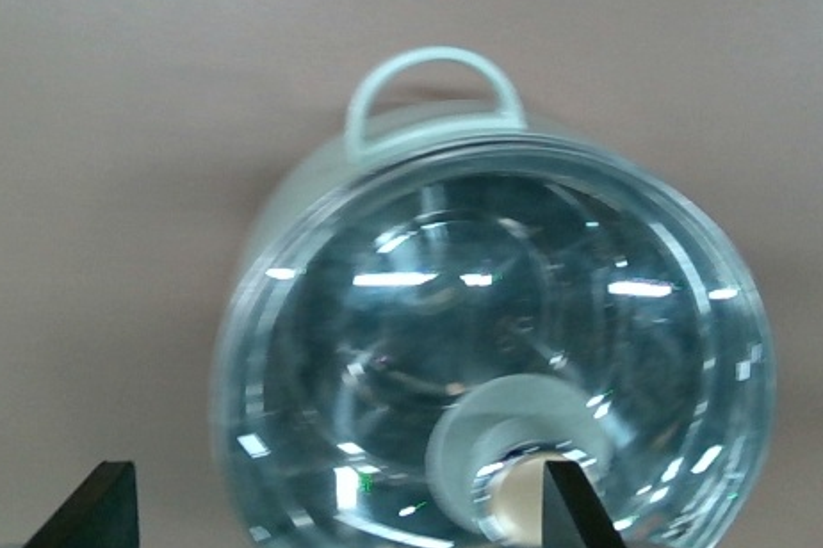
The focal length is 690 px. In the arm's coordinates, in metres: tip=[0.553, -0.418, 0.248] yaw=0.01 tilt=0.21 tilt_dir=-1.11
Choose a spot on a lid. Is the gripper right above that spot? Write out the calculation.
Lid: at (505, 301)
Where the gripper would land: (330, 266)
Offset right in the picture ≈ 0.100 m
Offset up in the picture ≈ -0.054 m
Picture right, in the arm's axes = (cos(yaw), sin(yaw)) = (cos(0.01), sin(0.01)) = (1.000, 0.010)
Picture up, in the arm's axes = (-sin(yaw), cos(yaw)) = (-0.010, 1.000)
Move = offset right × picture right + offset up × picture up = 0.100 × (1.000, 0.010) + (-0.054) × (-0.010, 1.000) = (0.101, -0.053) m
New position = tip + move = (0.553, -0.418) + (0.101, -0.053) = (0.654, -0.471) m
Length of the move = √(0.101² + (-0.053)²) = 0.114 m
Lined up (within 0.02 m)? 0.114 ≥ 0.02, so no
